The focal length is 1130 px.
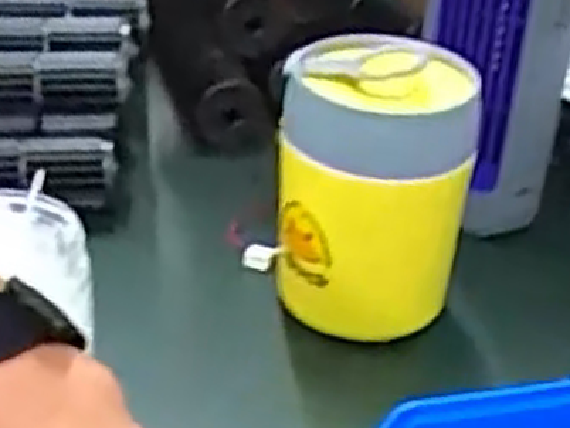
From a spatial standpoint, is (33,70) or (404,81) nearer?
(404,81)

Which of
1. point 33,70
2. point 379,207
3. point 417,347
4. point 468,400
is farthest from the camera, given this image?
point 33,70

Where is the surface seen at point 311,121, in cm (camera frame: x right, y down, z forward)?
(1.3, -4.3, 54.1)

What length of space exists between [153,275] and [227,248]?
4.5 centimetres

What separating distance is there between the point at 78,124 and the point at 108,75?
1.27 inches

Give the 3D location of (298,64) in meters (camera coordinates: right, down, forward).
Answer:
(0.007, -0.071, 0.554)

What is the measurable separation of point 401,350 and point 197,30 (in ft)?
1.022

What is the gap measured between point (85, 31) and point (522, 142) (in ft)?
0.870

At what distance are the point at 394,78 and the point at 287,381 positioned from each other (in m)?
0.169

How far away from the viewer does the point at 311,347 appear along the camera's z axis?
59.4 cm

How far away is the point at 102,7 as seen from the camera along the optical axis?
71.8cm

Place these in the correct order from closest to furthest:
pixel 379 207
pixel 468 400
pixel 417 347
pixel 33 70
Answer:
1. pixel 468 400
2. pixel 379 207
3. pixel 417 347
4. pixel 33 70

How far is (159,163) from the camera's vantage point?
729mm

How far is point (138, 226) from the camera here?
0.672 m

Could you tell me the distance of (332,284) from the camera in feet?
1.840

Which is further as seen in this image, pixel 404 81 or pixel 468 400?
pixel 404 81

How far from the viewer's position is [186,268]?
65.0 cm

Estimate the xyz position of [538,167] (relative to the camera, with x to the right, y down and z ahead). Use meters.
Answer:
(0.150, -0.027, 0.669)

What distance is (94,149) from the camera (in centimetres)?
65.0

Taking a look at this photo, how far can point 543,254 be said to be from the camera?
690mm

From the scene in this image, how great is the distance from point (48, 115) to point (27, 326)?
0.342m

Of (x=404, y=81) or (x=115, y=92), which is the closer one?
(x=404, y=81)

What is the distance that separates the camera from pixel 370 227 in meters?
0.536
